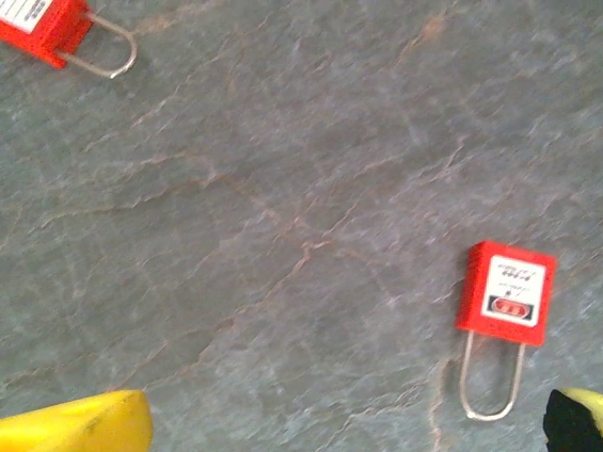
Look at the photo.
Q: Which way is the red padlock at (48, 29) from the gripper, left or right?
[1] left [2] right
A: 1
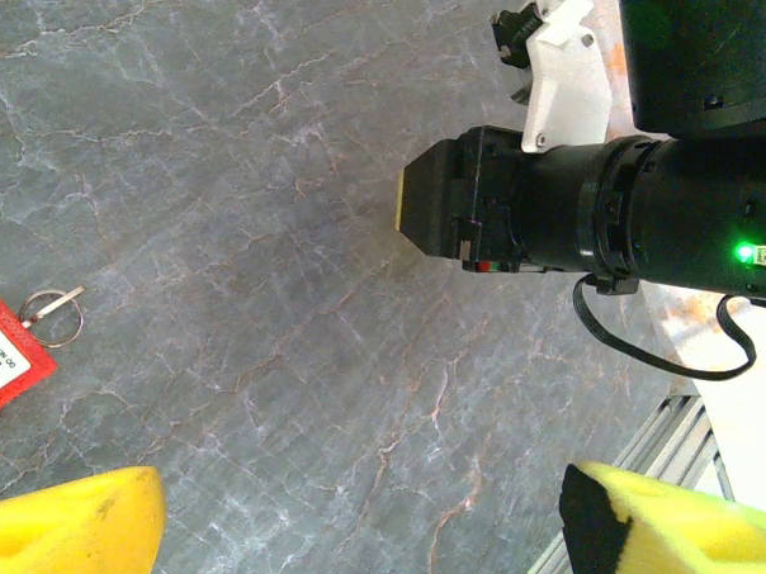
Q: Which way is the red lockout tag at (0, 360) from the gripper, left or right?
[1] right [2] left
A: 2
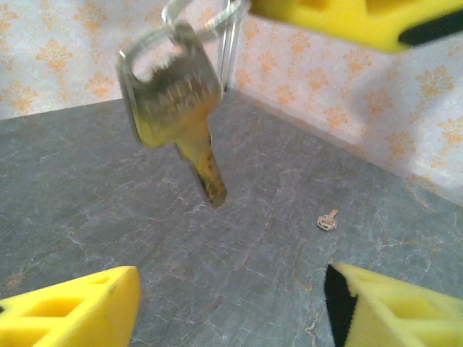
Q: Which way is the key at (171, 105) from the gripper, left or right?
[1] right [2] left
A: 2
